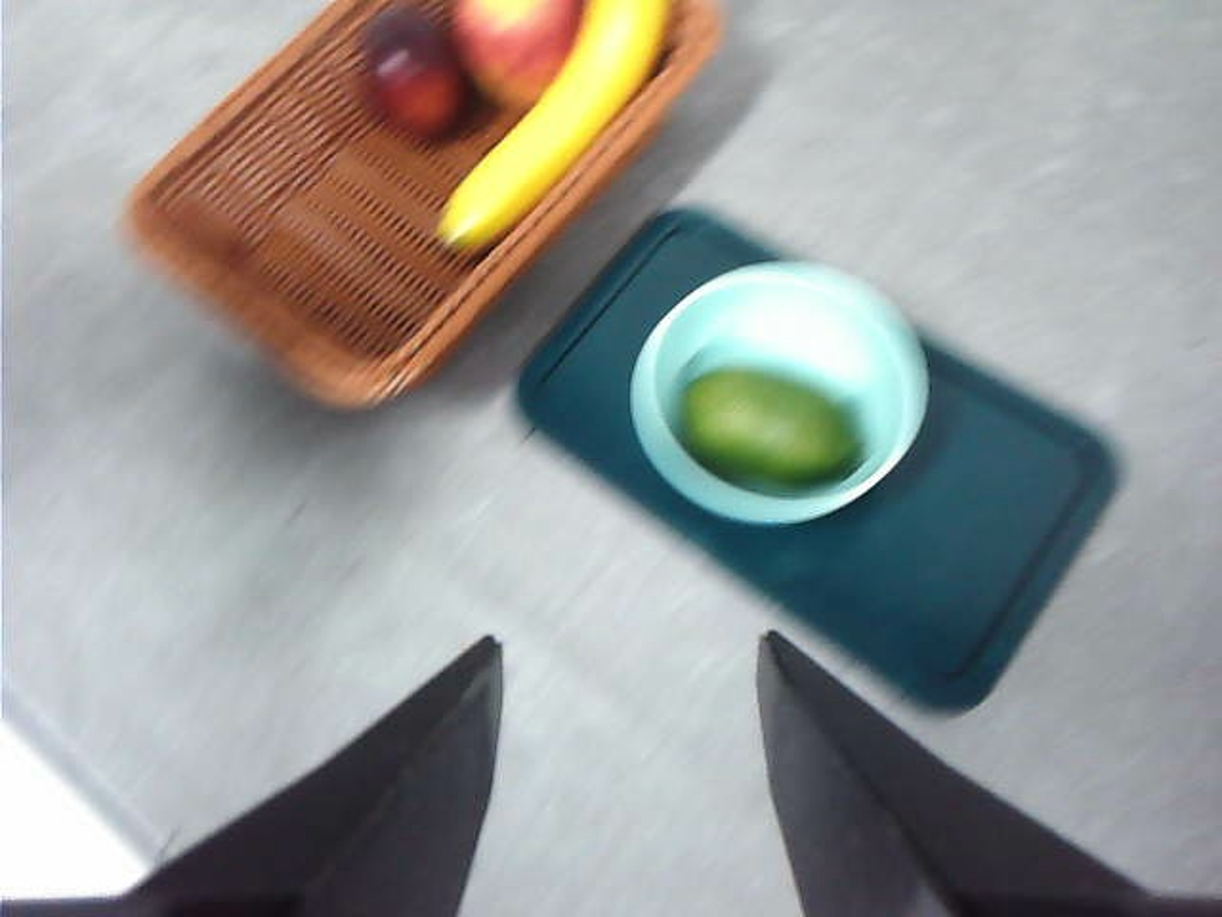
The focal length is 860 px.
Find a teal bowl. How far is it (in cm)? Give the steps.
Position in the image: (841, 329)
Opposite edges: (684, 298), (871, 484)
Size in pixels = sqrt((871 - 684)^2 + (484 - 298)^2) = 264 px
Physical size: about 12.0 cm
Distance = focal length * physical size / size in pixels = 860 * 12.0 / 264 = 39.1 cm
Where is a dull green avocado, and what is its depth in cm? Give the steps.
Position in the image: (770, 428)
Opposite edges: (678, 404), (855, 463)
Size in pixels = sqrt((855 - 678)^2 + (463 - 404)^2) = 187 px
Physical size: about 8.3 cm
Distance = focal length * physical size / size in pixels = 860 * 8.3 / 187 = 38.2 cm
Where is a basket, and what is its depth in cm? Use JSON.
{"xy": [323, 232], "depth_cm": 48.4}
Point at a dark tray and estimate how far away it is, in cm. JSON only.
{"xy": [995, 553], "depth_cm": 39.6}
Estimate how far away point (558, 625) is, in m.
0.405
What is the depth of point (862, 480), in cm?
35.7
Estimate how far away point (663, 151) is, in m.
0.498
